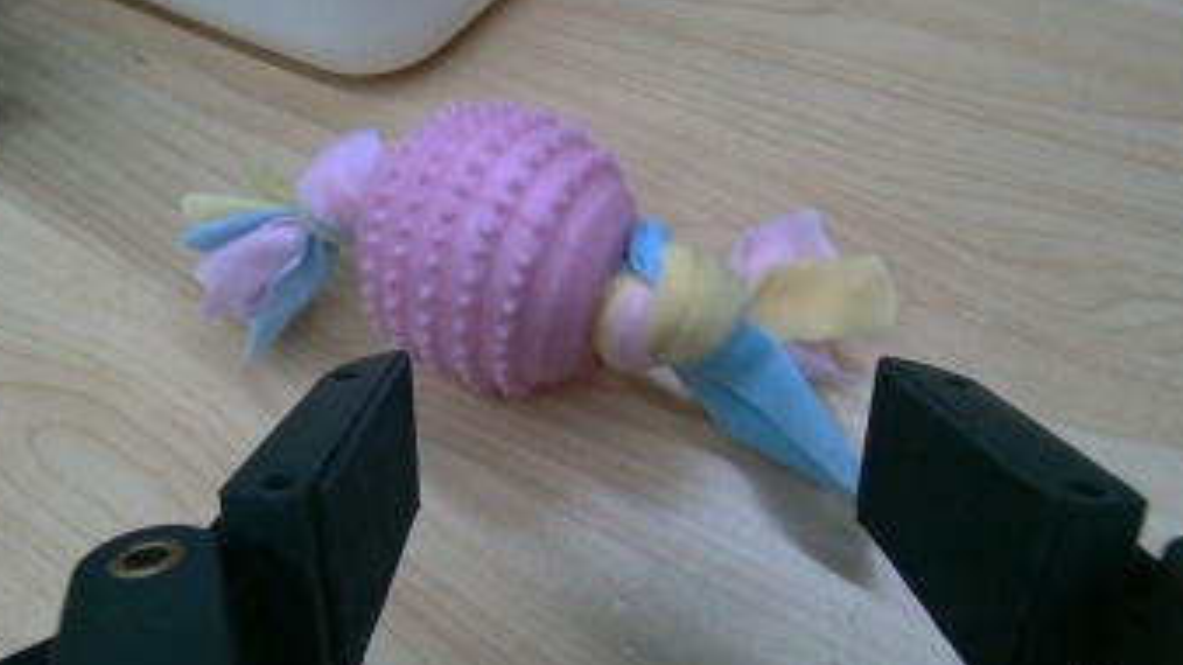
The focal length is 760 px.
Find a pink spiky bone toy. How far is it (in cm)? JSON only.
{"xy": [523, 278], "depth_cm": 12.9}
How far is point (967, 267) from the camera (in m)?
0.18
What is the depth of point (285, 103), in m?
0.23
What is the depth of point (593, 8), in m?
0.24
